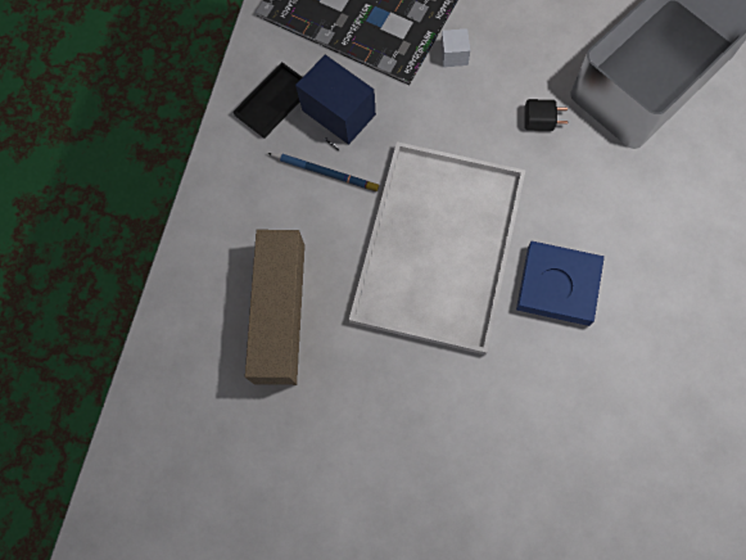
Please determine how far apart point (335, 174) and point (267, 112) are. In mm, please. 129 mm
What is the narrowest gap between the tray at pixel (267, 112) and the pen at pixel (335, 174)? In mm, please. 23 mm
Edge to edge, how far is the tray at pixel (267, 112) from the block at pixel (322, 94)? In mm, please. 11 mm
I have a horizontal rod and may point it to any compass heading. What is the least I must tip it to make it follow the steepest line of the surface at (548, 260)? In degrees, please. 0 deg
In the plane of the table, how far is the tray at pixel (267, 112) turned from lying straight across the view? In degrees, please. 50 deg
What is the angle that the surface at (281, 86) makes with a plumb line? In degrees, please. 90 deg
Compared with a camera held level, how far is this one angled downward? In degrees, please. 74 deg
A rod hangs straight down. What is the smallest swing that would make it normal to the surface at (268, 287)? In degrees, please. 0 deg
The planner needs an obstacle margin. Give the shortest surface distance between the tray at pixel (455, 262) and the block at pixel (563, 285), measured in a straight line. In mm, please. 23 mm
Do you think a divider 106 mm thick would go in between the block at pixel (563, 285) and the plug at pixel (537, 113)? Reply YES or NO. YES
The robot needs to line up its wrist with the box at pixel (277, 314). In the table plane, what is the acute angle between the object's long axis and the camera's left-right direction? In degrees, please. 88 deg
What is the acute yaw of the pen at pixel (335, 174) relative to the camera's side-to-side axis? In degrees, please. 20 deg
